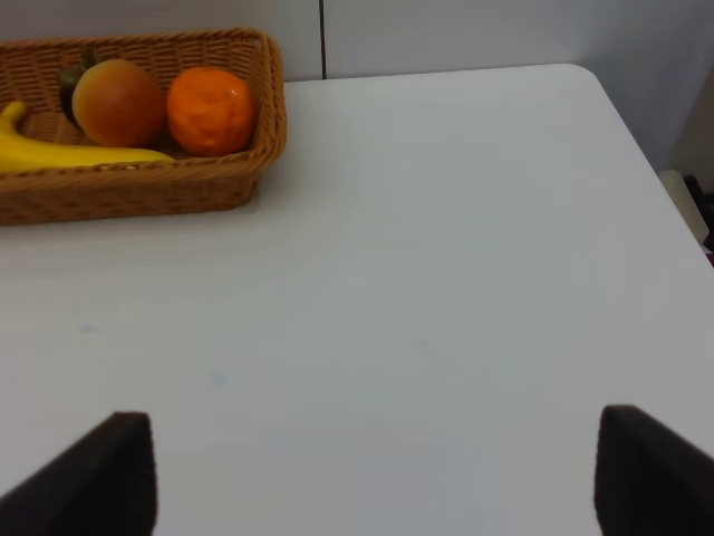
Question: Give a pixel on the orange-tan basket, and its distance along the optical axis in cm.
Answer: x=169, y=190, 47.7 cm

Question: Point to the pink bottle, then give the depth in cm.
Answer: There isn't a pink bottle in this view.

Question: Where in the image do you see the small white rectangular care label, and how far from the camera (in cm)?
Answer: I can't spot any small white rectangular care label.

